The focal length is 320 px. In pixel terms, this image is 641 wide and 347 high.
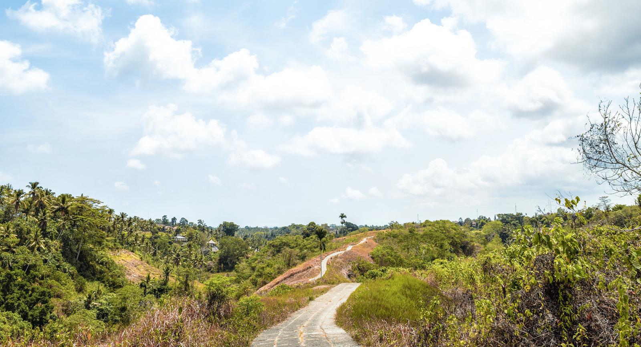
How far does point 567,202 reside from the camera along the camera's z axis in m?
5.30

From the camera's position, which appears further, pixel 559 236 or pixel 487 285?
pixel 487 285

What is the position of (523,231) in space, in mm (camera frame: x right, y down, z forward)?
(3972, 1132, 6328)

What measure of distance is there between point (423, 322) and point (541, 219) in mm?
4231

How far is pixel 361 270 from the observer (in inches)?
1877

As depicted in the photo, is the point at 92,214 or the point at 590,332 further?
the point at 92,214

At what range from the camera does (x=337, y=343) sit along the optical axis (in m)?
10.9

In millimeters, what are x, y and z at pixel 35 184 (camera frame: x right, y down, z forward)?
(-64955, 2468, 73625)

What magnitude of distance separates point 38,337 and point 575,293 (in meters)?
13.2

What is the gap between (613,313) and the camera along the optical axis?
547 cm

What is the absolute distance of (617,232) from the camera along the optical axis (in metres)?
6.34

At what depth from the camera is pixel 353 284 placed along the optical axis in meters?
38.2

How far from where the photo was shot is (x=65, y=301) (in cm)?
5188

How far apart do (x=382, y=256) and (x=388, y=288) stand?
31.1 m

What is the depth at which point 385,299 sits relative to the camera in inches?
769

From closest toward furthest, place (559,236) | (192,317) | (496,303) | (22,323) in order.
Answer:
(559,236), (496,303), (192,317), (22,323)

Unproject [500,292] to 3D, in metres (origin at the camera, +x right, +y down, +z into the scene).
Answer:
(4.11, 2.71, 7.36)

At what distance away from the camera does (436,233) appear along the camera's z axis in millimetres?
69750

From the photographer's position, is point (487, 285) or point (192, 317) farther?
point (192, 317)

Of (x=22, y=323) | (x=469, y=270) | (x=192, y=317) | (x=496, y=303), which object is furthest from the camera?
(x=22, y=323)

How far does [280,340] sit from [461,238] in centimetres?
7690

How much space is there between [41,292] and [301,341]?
55162 mm

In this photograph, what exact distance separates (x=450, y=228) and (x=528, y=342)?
7871cm
